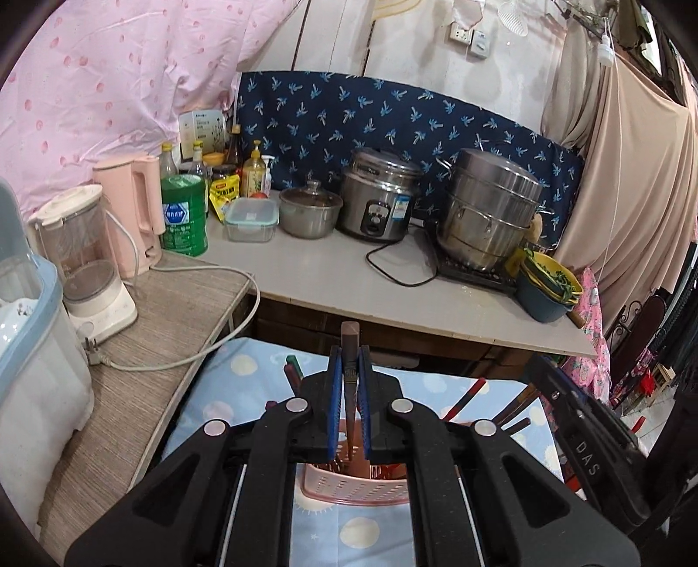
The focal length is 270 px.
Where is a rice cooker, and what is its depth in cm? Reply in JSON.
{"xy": [379, 192], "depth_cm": 71.0}
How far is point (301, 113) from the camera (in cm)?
84.4
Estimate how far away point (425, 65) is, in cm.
76.2
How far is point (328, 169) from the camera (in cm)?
97.4
